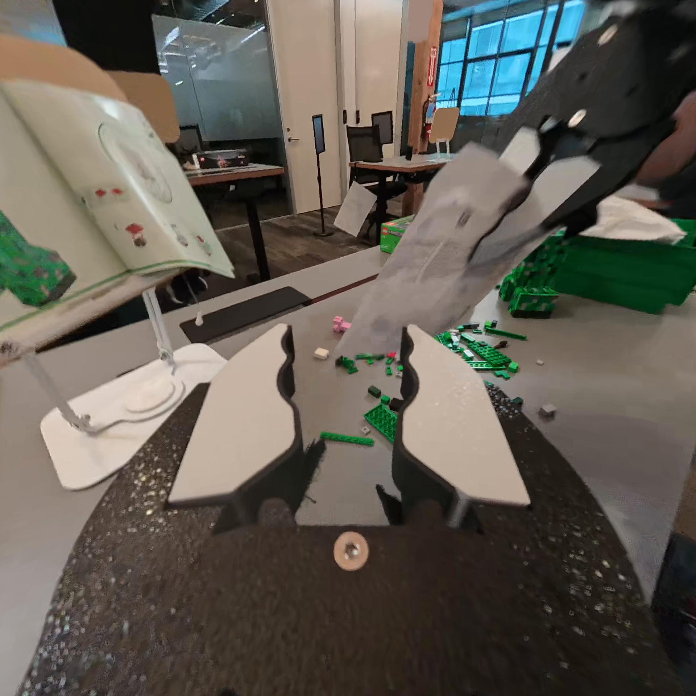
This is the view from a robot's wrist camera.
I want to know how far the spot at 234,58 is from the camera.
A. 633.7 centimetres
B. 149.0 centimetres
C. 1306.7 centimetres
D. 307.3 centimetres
D
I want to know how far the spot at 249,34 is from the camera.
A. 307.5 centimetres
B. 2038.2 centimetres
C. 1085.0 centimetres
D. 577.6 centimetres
A
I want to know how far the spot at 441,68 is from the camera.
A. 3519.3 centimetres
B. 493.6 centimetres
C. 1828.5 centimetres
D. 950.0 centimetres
B
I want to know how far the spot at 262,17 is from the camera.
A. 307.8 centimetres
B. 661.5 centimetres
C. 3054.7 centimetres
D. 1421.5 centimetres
A
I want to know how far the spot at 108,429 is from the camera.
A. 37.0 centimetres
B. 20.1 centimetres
A
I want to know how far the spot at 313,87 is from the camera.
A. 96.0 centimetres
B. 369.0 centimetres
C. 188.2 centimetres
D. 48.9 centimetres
B
